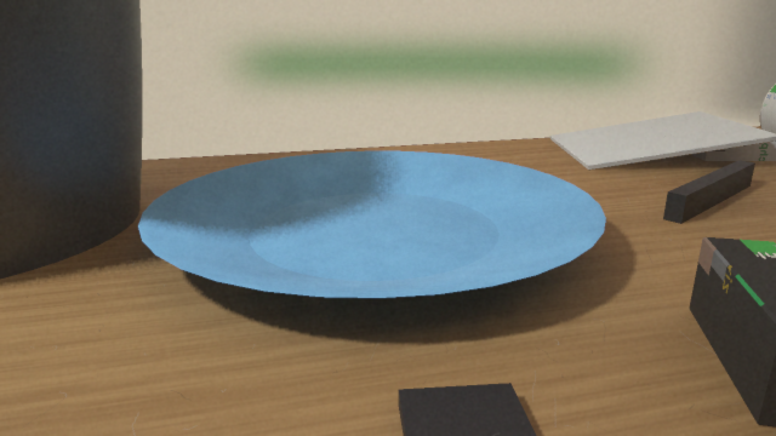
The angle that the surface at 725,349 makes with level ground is 90°.
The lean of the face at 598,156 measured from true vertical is 81°.
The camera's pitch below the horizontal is 19°.
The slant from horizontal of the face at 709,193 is 89°.
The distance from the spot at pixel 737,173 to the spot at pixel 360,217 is 24.2 cm.
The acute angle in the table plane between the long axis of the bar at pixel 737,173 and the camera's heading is 48°.
